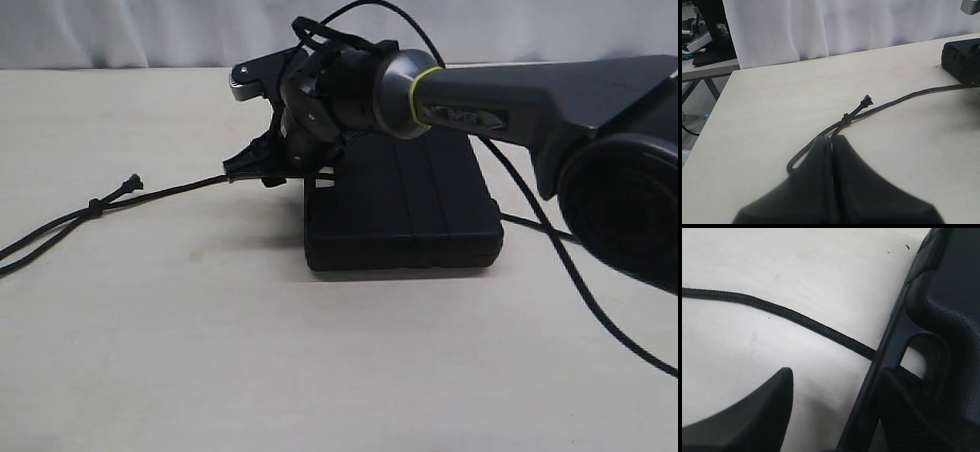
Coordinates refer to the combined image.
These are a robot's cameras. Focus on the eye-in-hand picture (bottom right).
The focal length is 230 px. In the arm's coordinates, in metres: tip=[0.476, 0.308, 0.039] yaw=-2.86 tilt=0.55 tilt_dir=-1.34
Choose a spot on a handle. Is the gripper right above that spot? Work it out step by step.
Handle: at (886, 349)
Spot straight below the gripper: (829, 389)
Gap right in the image ≈ 0.032 m
Gap up in the image ≈ 0.025 m
Image right, in the arm's axes = (cos(yaw), sin(yaw)) = (cos(-2.86), sin(-2.86)) = (-0.961, -0.278)
Image up, in the arm's axes = (-sin(yaw), cos(yaw)) = (0.278, -0.961)
Move = gap right × image right + gap up × image up = 0.032 × (-0.961, -0.278) + 0.025 × (0.278, -0.961) = (-0.024, -0.033) m
New position = tip + move = (0.476, 0.308) + (-0.024, -0.033) = (0.452, 0.275) m
Distance to move = √((-0.024)² + (-0.033)²) = 0.041 m
Lined up (within 0.02 m)? 0.041 ≥ 0.02, so no
